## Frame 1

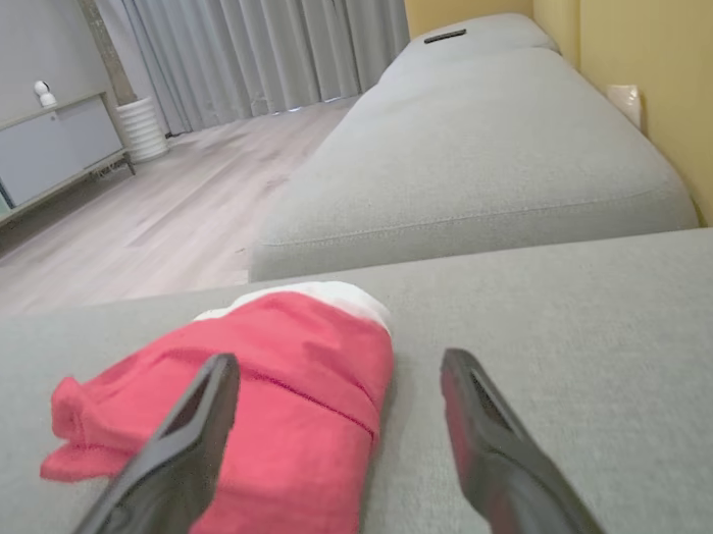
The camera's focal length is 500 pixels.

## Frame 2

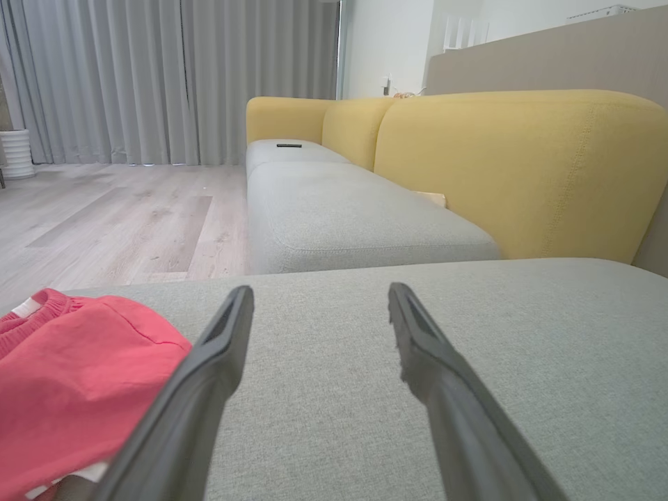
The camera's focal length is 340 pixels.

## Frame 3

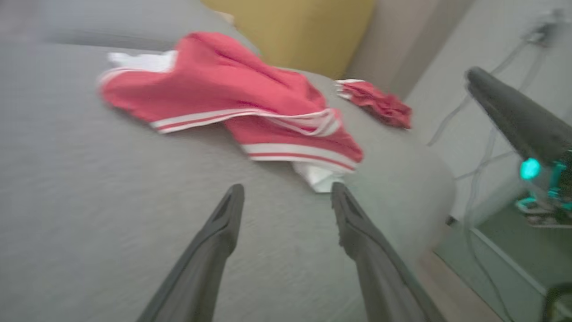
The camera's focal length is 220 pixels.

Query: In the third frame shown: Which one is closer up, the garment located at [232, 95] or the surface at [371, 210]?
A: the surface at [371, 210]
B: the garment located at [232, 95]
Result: B
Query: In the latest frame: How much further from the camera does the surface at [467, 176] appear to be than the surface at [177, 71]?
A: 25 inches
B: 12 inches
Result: A
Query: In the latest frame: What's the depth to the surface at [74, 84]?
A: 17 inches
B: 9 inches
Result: B
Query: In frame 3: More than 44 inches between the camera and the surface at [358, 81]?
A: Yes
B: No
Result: B
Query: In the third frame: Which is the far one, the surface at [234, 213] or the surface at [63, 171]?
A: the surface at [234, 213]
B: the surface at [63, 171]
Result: B
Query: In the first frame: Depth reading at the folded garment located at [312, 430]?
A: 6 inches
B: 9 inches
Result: B
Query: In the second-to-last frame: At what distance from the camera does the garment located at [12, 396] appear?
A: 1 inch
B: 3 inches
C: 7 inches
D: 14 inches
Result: C
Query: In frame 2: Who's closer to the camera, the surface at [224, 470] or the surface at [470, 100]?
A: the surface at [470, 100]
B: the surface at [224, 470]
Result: B
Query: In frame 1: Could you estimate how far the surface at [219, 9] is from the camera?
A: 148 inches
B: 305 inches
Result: A
